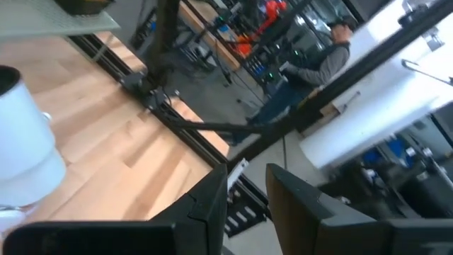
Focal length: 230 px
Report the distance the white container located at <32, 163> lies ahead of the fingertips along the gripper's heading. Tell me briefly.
Roughly 14.2 cm ahead of the tips.
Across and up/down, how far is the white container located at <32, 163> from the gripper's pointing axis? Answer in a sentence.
Move 24.3 cm left and 7.4 cm down.
